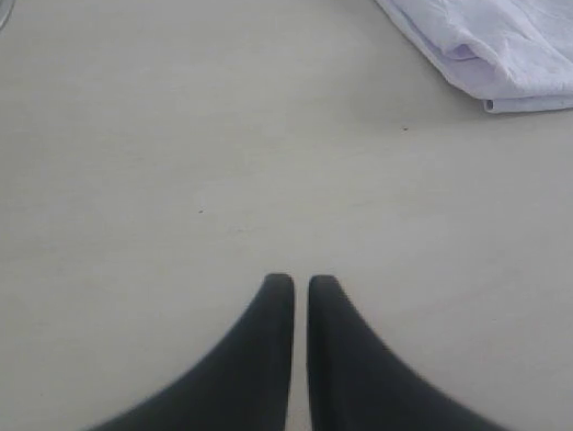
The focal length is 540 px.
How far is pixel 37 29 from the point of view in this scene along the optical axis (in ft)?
1.32

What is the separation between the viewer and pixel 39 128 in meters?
0.34

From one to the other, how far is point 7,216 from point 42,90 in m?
0.10

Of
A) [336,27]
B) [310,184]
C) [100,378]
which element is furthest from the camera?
[336,27]

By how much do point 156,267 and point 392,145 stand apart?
19.1cm

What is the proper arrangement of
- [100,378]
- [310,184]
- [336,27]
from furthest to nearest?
[336,27], [310,184], [100,378]

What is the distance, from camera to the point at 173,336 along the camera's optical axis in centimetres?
27.7

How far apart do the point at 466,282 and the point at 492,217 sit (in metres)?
0.06

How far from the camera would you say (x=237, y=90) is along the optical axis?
15.67 inches

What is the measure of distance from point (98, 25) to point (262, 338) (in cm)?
39.7

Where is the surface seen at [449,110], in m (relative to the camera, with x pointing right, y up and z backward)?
(0.132, 0.085, -0.427)

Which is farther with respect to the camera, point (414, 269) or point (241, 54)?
point (241, 54)

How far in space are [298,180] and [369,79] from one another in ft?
0.44

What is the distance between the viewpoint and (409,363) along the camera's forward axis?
0.29 m

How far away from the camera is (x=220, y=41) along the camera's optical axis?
431 millimetres

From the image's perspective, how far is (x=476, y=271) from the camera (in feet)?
1.09

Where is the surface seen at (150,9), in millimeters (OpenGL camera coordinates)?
(-111, 168, -441)

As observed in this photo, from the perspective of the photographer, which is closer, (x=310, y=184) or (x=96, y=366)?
(x=96, y=366)

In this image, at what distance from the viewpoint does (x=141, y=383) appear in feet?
0.86

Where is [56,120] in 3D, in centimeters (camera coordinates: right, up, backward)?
(-14.7, 6.1, -35.2)

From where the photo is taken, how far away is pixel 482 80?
43.6cm

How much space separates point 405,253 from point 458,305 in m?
0.04

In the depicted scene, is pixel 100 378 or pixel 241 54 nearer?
pixel 100 378
